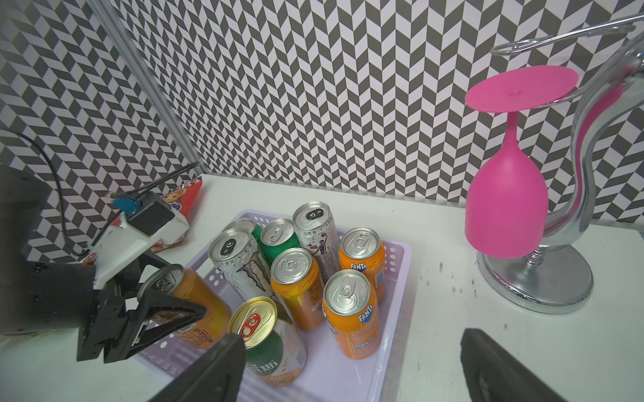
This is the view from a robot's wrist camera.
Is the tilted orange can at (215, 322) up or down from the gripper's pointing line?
Down.

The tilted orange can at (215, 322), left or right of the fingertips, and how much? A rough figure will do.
17 cm left.

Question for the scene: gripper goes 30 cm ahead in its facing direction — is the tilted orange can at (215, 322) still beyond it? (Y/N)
N.

